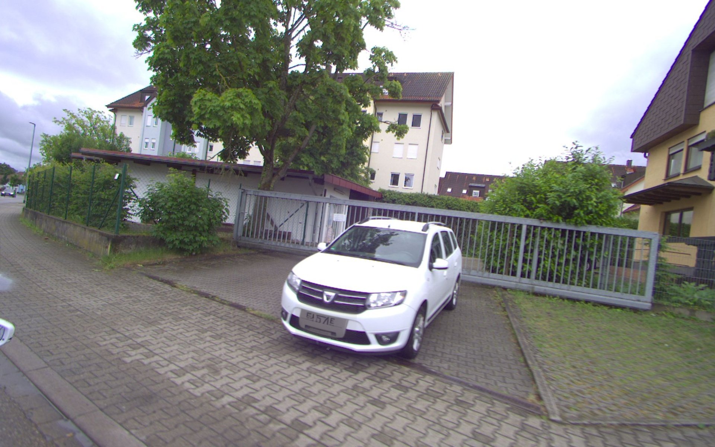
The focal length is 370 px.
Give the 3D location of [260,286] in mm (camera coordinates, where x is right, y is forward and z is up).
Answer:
(-1985, 7370, -1014)

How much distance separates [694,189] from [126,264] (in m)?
17.4

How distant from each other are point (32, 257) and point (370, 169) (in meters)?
23.3

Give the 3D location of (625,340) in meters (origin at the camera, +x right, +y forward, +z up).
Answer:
(4.13, 5.69, -1.59)

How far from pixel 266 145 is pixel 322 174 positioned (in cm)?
250

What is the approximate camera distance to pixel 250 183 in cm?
1644

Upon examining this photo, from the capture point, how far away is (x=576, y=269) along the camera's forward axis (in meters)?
8.72

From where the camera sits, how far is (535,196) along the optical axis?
29.1ft

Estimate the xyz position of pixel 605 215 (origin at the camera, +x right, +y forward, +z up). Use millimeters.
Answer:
(5509, 8214, 385)

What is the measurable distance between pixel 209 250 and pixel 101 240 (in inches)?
93.6

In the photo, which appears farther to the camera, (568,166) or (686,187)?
(686,187)

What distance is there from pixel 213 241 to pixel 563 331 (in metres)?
7.69

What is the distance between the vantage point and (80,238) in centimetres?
962

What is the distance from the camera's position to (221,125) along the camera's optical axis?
740cm

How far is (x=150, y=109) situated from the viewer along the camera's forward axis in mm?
11072

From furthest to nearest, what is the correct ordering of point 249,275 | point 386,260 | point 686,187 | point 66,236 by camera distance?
point 686,187, point 66,236, point 249,275, point 386,260

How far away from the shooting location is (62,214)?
1146 cm

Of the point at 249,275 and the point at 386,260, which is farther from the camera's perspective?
the point at 249,275

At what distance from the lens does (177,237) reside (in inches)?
336

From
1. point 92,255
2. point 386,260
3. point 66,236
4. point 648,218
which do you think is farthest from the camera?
point 648,218

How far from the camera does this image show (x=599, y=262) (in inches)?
334

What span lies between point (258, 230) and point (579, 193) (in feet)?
29.0

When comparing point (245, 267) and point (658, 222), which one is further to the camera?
point (658, 222)
